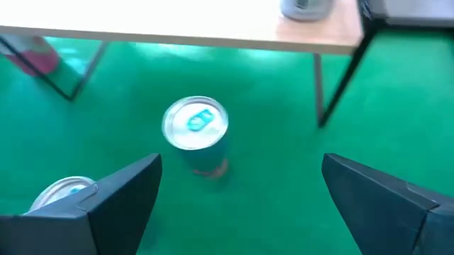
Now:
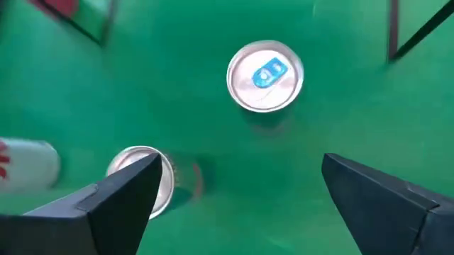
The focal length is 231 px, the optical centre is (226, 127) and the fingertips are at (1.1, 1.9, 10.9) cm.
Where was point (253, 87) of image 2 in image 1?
[187, 130]
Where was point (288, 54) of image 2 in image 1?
[216, 106]
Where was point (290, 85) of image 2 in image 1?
[218, 129]
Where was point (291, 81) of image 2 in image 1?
[218, 126]
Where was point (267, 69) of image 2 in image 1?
[200, 117]
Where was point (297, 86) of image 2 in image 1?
[223, 130]
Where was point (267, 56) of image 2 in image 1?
[200, 107]
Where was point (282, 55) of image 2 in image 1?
[212, 107]
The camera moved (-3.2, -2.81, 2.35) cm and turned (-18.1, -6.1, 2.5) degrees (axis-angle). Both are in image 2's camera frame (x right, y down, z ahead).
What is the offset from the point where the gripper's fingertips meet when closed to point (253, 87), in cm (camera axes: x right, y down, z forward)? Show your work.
Same point in image 1: (187, 130)
Lens distortion: small
Corrected for the turn = (187, 130) rotated by (18.1, 6.1, -2.5) degrees = (209, 56)
Shift in x = 209 - 253 = -44 px
Pixels from centre = 209 - 226 = -17 px
Depth = (focal length * move right - pixels from centre * move ahead) / shift = (231 * (-3.2) - (-17) * 2.35) / (-44) = (-739.2 - (-39.95)) / (-44) = -699.25 / (-44) = 15.9 cm
Right of the camera = (x - centre x) * depth / focal length = (253 - 226) * 15.9 / 231 = 1.9 cm
Down from the camera = (y - centre y) * depth / focal length = (87 - 127) * 15.9 / 231 = -2.8 cm
From the fingertips = (right, down, depth) - fingertips = (1.9, -2.8, 15.9) - (1.1, 1.9, 10.9) = (0.8, -4.7, 5.0) cm
Would the fingertips close on that exact spot? no
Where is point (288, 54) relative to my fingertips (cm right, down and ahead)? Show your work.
Same point in image 1: (216, 106)
Lens distortion: small
Corrected for the turn = (216, 106) rotated by (18.1, 6.1, -2.5) degrees = (238, 27)
Shift in x = 238 - 288 = -50 px
Pixels from centre = 238 - 226 = 12 px
Depth = (focal length * move right - pixels from centre * move ahead) / shift = (231 * (-3.2) - 12 * 2.35) / (-50) = (-739.2 - 28.2) / (-50) = -767.4 / (-50) = 15.3 cm
Right of the camera = (x - centre x) * depth / focal length = (288 - 226) * 15.3 / 231 = 4.1 cm
Down from the camera = (y - centre y) * depth / focal length = (54 - 127) * 15.3 / 231 = -4.8 cm
From the fingertips = (right, down, depth) - fingertips = (4.1, -4.8, 15.3) - (1.1, 1.9, 10.9) = (3.0, -6.7, 4.4) cm
Would the fingertips close on that exact spot? no
